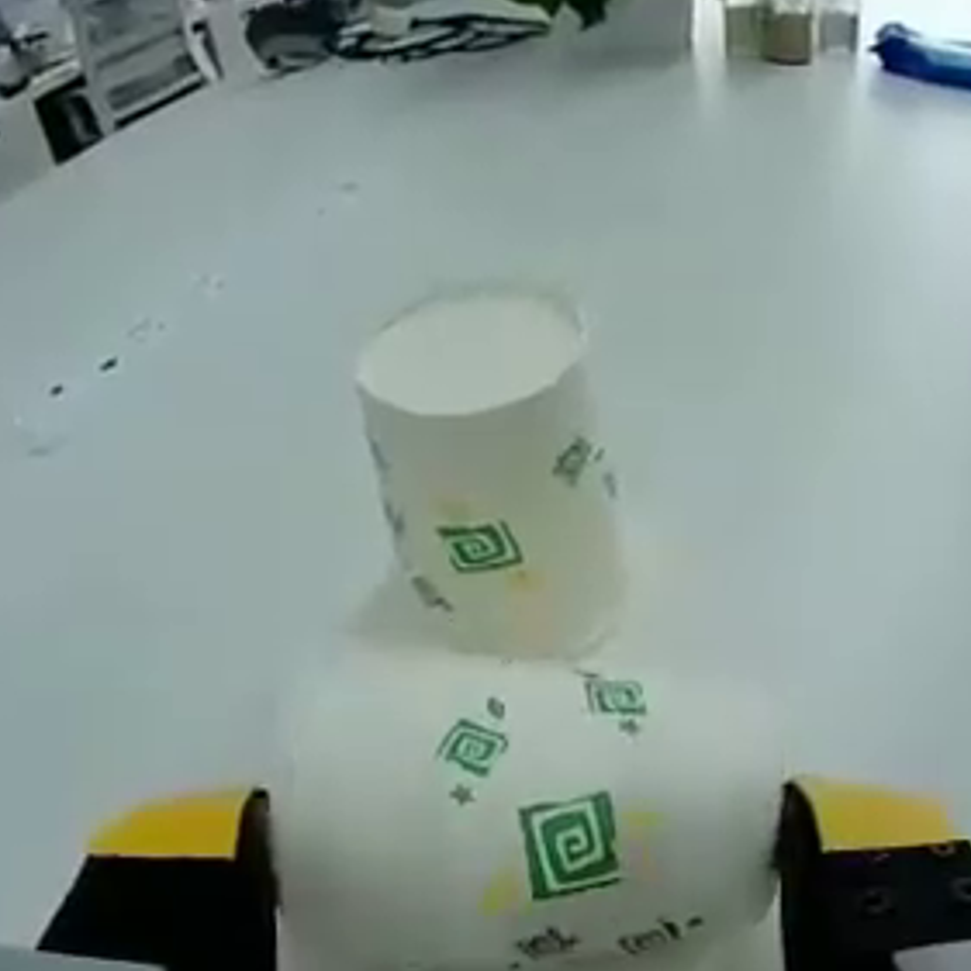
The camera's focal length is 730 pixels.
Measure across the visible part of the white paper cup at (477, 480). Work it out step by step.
True span ≈ 5.2 cm
Edges: (385, 500), (605, 454)
Apparent span = √((605 - 385)² + (500 - 454)²) = 225 px
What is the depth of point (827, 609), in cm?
19.3
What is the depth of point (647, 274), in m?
0.332
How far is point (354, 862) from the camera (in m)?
0.100
